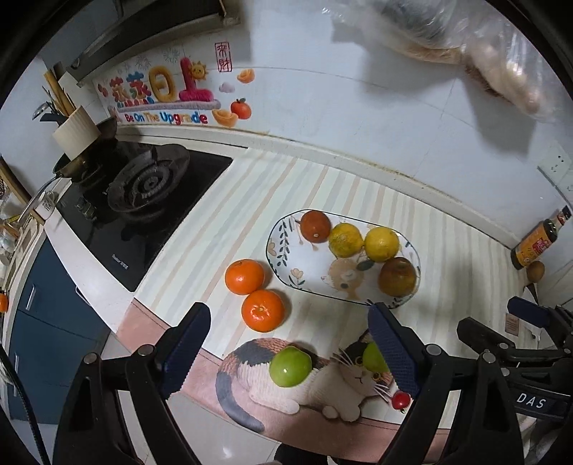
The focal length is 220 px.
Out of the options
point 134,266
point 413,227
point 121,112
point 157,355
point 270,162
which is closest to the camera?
point 157,355

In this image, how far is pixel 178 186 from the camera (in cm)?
48.1

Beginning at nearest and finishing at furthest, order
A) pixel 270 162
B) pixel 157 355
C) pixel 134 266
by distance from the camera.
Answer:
1. pixel 157 355
2. pixel 134 266
3. pixel 270 162

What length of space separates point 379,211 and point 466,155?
9.59 inches

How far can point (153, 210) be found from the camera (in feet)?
1.450

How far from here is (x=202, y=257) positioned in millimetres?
392

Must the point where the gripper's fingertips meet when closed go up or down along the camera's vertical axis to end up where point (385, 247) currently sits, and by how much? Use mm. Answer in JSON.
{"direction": "up", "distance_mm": 28}

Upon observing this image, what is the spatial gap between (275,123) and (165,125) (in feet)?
1.427

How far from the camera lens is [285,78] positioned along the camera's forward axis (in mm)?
361

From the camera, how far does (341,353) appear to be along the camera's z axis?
11.98 inches

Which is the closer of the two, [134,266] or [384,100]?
[384,100]

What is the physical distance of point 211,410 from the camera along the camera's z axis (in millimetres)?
255

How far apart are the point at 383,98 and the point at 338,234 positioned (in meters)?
0.278

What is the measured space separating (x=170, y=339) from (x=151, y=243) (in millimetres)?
407

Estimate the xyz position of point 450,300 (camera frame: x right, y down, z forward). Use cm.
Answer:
(32.1, 11.4, 33.7)

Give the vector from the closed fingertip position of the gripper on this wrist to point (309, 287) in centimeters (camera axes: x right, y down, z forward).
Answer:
(3.4, 3.6, 21.1)

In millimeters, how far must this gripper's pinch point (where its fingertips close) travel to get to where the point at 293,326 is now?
222

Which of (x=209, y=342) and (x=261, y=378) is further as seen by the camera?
(x=209, y=342)

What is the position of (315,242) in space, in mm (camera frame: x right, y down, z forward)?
(47, 0, 376)

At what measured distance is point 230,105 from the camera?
469 mm

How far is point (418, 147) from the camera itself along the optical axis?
1.213 ft

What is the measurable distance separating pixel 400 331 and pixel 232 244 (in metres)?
0.358

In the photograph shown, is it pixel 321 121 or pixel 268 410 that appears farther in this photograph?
pixel 321 121

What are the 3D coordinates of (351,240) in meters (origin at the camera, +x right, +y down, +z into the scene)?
(0.102, -0.003, 0.343)

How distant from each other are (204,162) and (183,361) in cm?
54.8

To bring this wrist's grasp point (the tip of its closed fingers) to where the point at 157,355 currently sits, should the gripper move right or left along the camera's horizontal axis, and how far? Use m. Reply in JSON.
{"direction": "left", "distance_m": 0.052}

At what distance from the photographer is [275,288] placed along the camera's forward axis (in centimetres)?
36.2
